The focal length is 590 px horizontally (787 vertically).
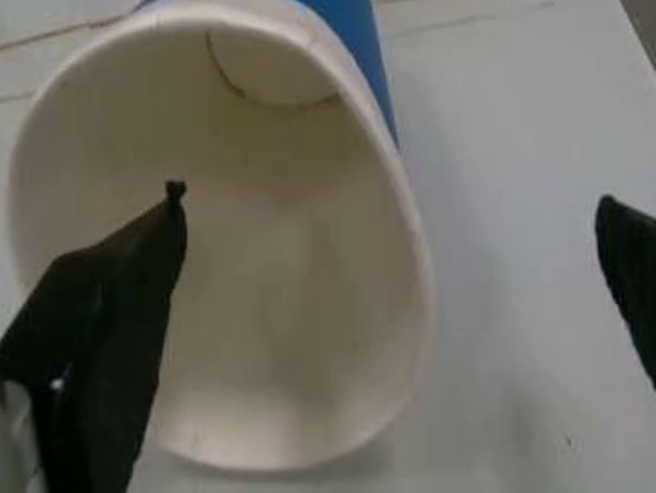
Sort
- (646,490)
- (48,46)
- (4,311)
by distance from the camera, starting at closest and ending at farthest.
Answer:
(646,490)
(4,311)
(48,46)

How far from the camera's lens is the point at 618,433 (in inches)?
5.63

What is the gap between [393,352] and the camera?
13.4 centimetres

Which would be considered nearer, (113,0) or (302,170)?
(302,170)

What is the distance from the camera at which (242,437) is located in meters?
0.147

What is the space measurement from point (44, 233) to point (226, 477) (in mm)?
61

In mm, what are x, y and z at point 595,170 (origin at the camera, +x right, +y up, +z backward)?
(87, 19, -188)

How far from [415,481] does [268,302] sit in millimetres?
53

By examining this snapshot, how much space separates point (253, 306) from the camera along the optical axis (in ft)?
0.535

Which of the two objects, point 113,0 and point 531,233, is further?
point 113,0

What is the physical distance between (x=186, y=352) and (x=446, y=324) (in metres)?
0.071

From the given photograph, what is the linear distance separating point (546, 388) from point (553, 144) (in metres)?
0.072

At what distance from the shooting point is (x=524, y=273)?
16.9cm

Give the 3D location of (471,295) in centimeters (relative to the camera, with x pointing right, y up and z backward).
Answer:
(4.1, -1.0, -16.6)

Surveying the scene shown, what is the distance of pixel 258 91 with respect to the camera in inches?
8.14

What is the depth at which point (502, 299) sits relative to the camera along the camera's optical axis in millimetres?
165

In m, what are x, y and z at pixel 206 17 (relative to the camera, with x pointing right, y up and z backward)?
(-0.019, 0.028, -0.093)

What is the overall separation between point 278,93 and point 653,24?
1.134 metres

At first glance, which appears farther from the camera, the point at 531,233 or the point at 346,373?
the point at 531,233

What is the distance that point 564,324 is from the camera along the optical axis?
0.160m

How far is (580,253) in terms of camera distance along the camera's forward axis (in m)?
0.172

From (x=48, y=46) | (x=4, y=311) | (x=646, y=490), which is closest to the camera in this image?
(x=646, y=490)

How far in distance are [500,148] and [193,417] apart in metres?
0.119
